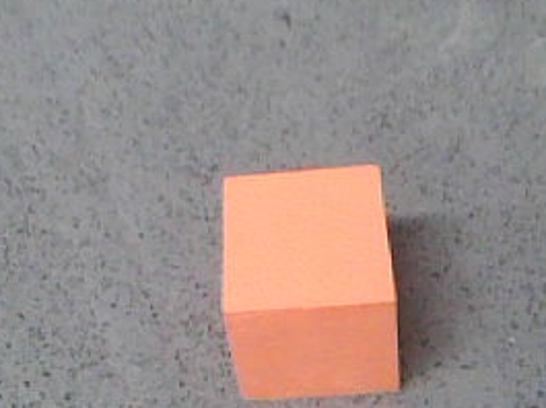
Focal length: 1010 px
The maximum extent of the orange cube is roughly 8.1 centimetres.
A grasp on the orange cube requires a jaw opening of about 5.7 centimetres.
